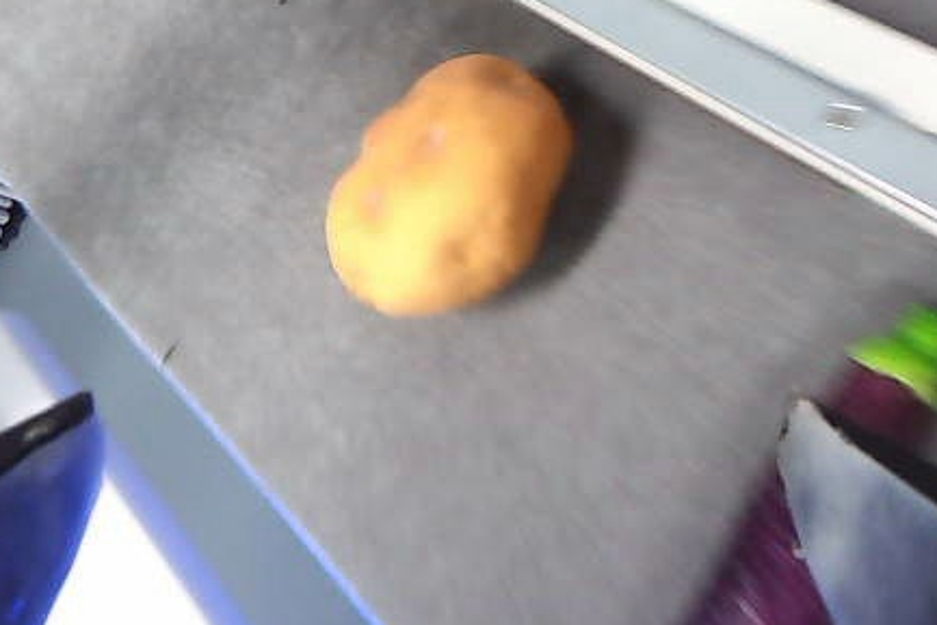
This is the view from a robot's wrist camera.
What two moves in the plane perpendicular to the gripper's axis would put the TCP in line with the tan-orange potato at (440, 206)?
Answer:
Left 0.1 centimetres, down 3.0 centimetres
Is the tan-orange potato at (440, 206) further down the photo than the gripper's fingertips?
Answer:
No
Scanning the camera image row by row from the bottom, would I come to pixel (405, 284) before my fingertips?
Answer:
No
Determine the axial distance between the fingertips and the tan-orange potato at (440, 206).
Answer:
16.9 centimetres
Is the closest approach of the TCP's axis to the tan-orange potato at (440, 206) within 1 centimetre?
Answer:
No
